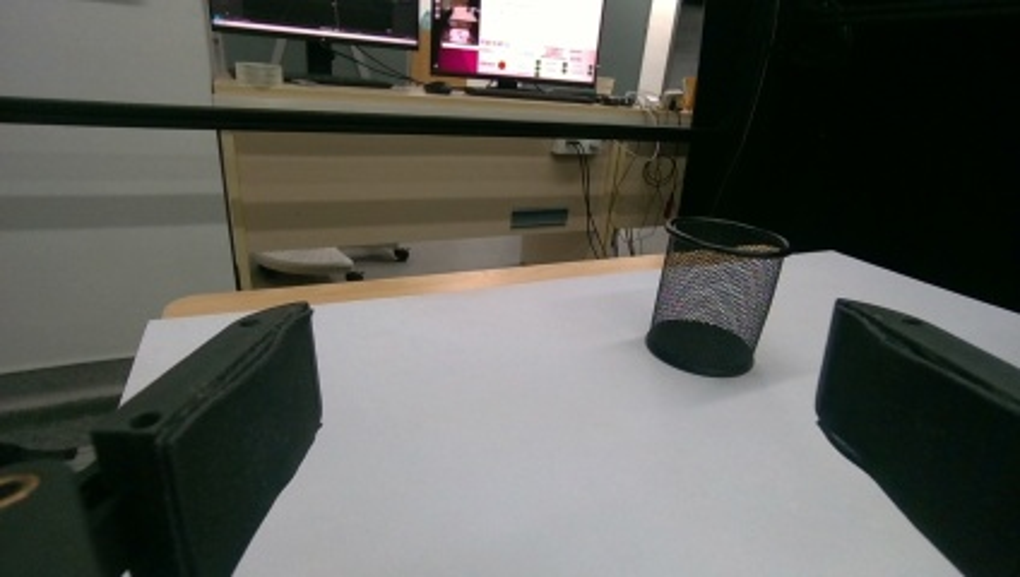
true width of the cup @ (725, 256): 7.6 cm
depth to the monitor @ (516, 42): 179.6 cm
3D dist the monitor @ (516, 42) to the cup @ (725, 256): 167.4 cm
